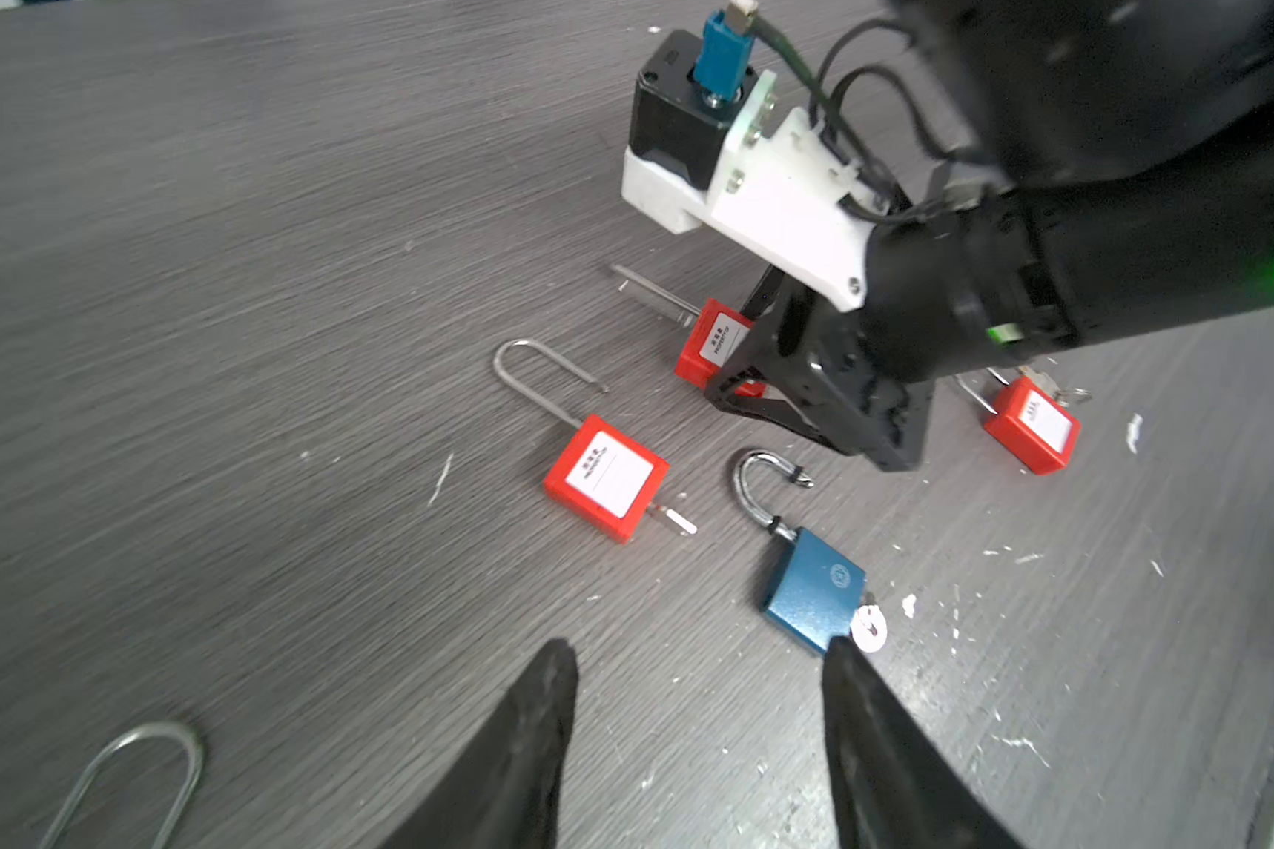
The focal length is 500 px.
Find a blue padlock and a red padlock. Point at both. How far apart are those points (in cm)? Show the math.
Blue padlock: pixel (816, 585), depth ≈ 23.8 cm
Red padlock: pixel (1039, 431), depth ≈ 30.8 cm
Offset in the image plane ≈ 16.7 cm
Depth offset = 30.8 − 23.8 = 7.0 cm
Straight-line distance = √(offset in the image plane² + depth offset²) = √(16.7² + 7.0²) = 18.1 cm
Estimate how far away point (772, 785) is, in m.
0.214
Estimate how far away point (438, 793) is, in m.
0.061
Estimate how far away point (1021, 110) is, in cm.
9.3
